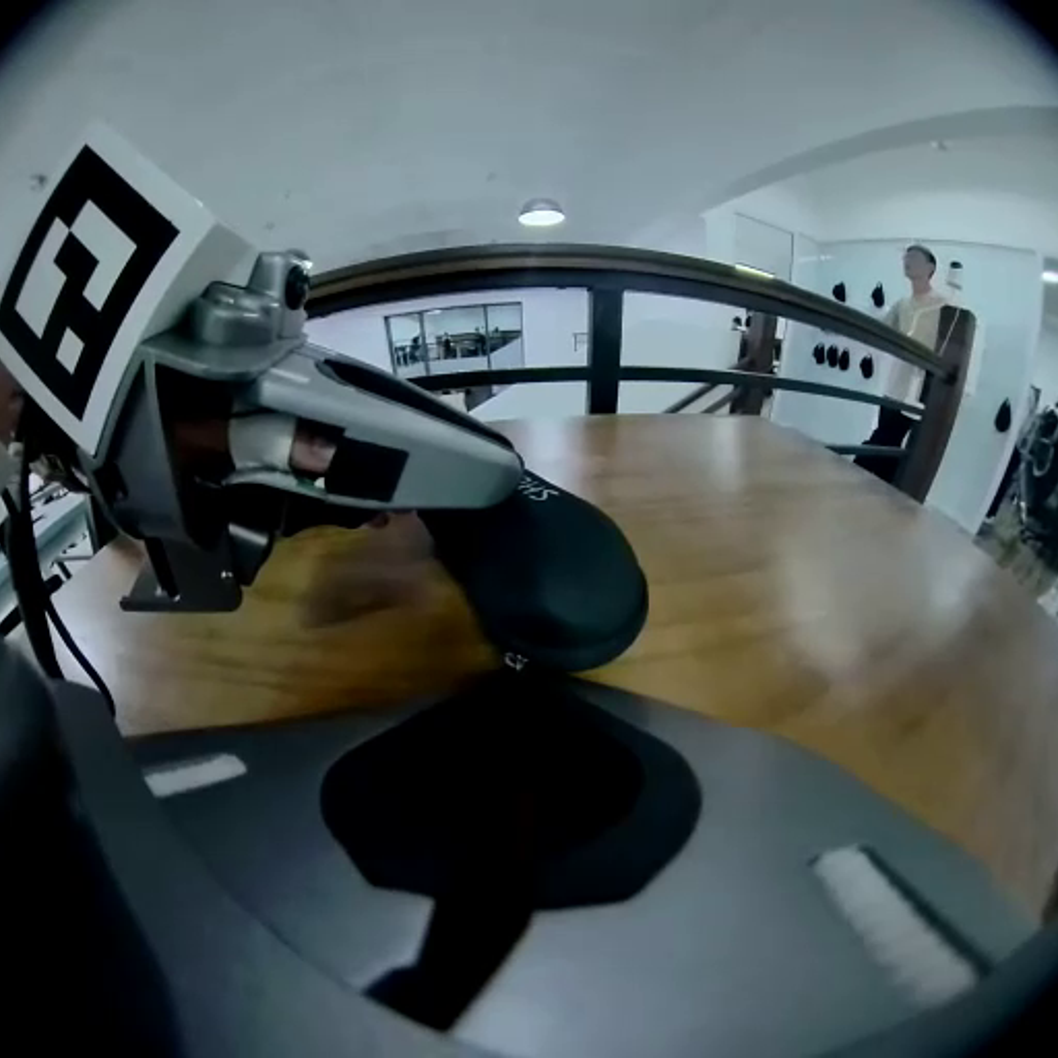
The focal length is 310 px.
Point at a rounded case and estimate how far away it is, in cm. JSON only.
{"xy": [544, 569], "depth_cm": 10.8}
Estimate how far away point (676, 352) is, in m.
1.996
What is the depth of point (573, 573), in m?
0.107
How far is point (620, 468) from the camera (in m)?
0.289
